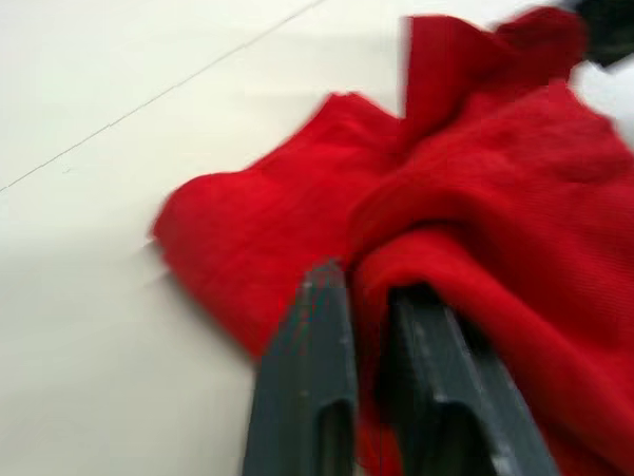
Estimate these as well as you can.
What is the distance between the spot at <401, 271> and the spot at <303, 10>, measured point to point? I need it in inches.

12.0 in

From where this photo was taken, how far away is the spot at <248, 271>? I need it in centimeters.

13.9 cm

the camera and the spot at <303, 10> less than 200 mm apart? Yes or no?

No

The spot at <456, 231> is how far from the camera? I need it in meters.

0.077 m

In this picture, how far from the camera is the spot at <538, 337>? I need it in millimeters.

66 mm

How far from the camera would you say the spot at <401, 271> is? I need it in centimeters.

6.7 cm

